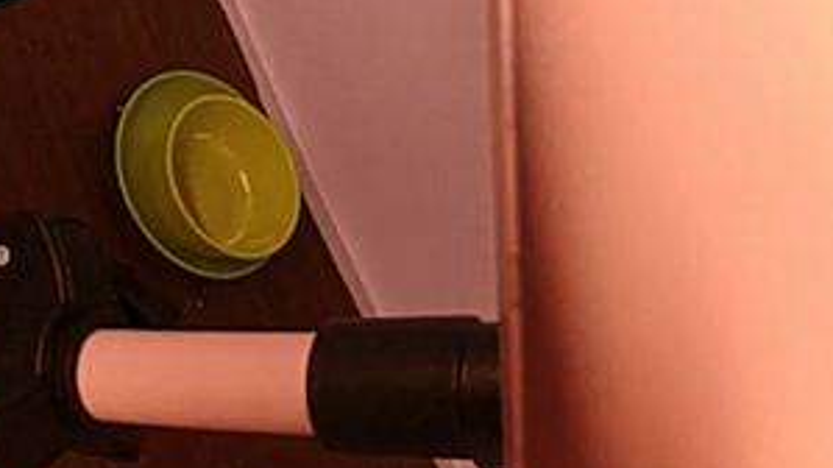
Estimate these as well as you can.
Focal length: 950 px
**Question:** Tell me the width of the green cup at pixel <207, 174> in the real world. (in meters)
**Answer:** 0.141

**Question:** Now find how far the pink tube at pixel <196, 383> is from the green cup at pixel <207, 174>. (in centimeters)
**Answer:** 50.8

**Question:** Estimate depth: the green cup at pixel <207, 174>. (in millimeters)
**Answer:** 637

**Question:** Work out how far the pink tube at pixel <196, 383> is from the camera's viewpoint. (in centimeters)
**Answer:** 15.5

